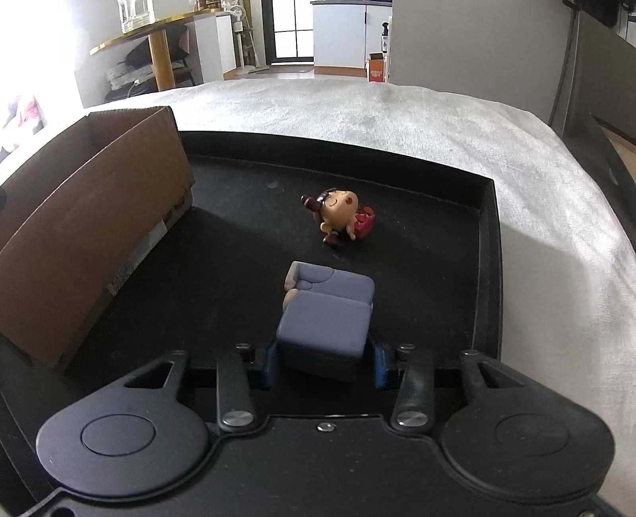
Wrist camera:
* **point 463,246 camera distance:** 8 in
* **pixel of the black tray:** 487,247
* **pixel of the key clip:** not found
